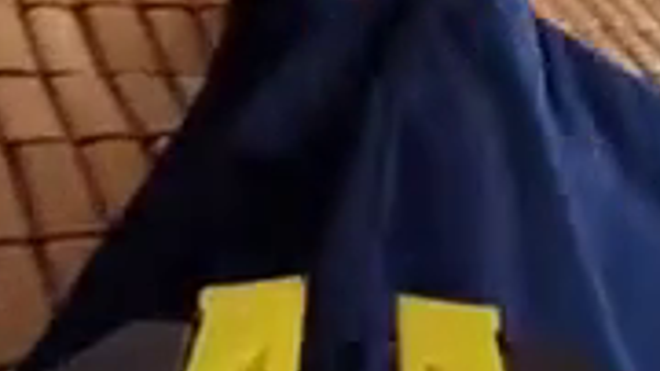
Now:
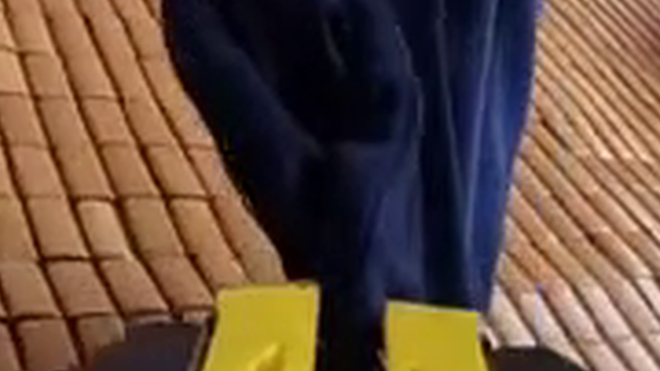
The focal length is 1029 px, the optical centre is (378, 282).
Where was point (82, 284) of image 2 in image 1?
[27, 103]
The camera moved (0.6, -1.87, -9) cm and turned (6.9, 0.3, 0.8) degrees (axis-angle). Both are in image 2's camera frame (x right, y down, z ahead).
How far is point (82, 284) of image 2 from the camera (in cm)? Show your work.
Same point in image 1: (27, 103)
Lens distortion: too large to triangulate
Depth by eye ≈ 42.1 cm
